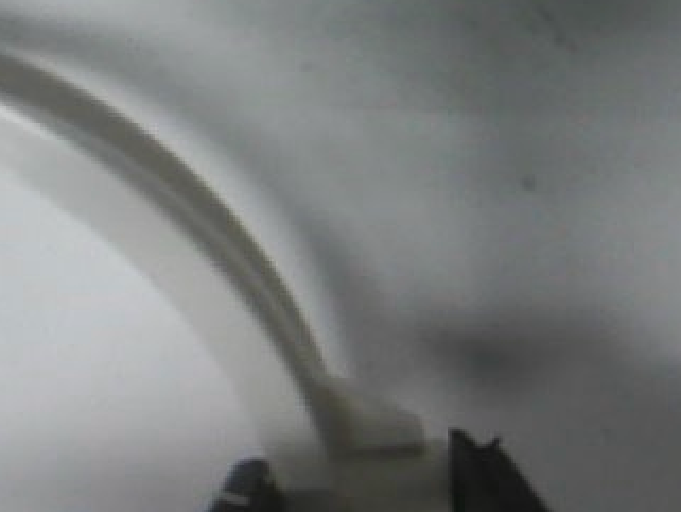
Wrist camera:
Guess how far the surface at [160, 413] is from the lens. 14.5 centimeters.
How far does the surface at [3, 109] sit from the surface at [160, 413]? 6.0 centimeters.
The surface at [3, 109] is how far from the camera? 9.8 centimeters.
